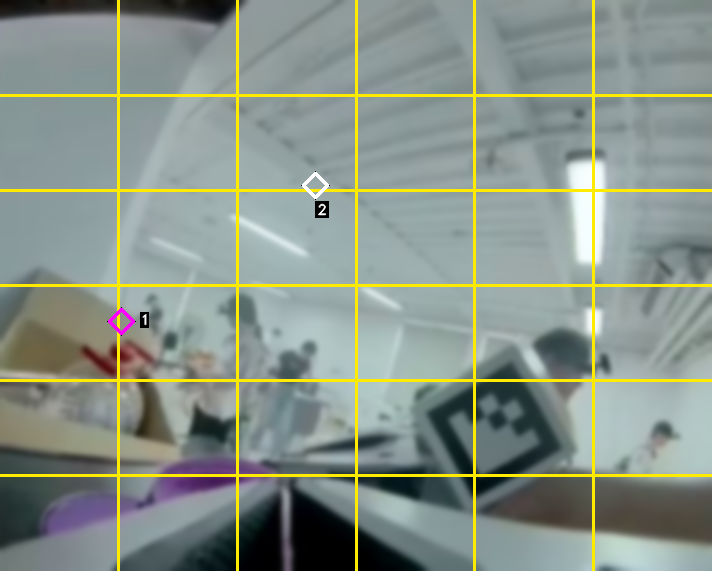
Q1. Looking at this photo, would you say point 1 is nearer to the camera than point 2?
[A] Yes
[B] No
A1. A

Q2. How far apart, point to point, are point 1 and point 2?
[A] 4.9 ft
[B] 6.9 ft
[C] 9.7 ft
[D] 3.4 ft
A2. B

